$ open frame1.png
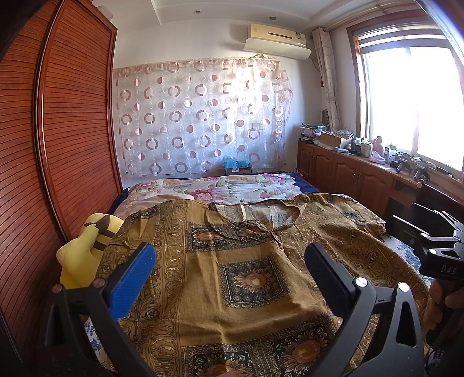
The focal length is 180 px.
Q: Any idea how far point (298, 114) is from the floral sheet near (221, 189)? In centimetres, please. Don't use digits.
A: one hundred fifty-nine centimetres
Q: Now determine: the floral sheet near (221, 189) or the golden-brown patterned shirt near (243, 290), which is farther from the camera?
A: the floral sheet
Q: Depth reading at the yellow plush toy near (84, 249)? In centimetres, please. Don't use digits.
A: thirty-six centimetres
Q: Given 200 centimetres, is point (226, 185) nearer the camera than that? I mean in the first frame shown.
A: yes
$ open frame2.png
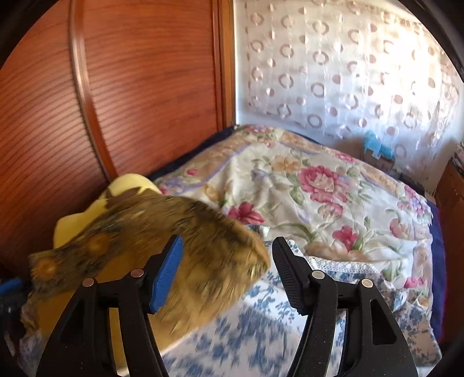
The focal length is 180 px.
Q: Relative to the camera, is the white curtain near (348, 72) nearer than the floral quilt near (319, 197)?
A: no
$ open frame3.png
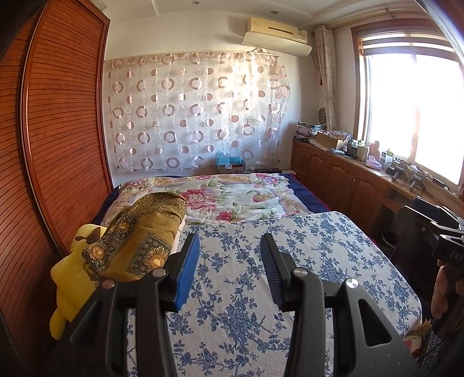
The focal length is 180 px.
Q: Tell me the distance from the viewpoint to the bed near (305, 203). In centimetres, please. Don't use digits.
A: one hundred twelve centimetres
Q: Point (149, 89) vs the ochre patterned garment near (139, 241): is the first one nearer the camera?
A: no
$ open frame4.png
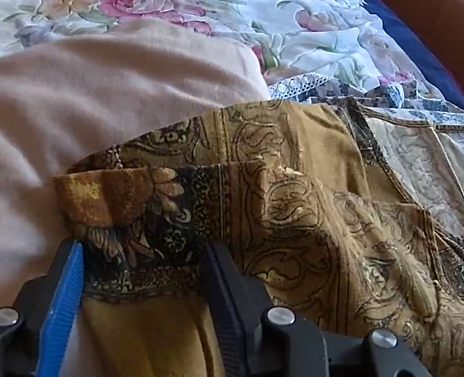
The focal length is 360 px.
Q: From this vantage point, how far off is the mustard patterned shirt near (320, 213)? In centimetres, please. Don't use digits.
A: twelve centimetres
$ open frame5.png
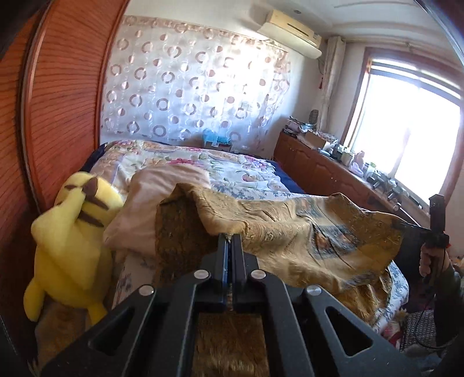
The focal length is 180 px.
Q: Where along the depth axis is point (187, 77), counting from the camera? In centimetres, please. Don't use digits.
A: one hundred fifty-nine centimetres
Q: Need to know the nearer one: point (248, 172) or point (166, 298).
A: point (166, 298)
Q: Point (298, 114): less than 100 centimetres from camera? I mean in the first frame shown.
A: no
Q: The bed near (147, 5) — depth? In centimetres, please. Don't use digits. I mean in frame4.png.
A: seventy-five centimetres
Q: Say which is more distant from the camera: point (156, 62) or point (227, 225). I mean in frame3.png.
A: point (156, 62)
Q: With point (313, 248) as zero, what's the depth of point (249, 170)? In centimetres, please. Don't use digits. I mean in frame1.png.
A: one hundred ninety-two centimetres
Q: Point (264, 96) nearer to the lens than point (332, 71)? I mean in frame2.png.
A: no
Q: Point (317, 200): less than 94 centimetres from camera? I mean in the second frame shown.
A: yes
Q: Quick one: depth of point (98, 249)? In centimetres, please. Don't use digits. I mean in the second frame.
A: sixteen centimetres
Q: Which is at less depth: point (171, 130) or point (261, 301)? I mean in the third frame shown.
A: point (261, 301)
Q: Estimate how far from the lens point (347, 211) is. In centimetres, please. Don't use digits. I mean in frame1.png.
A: forty centimetres
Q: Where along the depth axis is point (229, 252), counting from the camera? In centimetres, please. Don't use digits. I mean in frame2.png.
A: fourteen centimetres
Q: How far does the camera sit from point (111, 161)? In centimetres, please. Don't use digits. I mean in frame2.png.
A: fifty-six centimetres
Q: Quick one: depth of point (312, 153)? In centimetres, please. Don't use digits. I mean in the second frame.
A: eighty-nine centimetres
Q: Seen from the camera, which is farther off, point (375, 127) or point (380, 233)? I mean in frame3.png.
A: point (375, 127)
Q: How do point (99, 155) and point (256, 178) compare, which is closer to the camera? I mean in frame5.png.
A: point (99, 155)
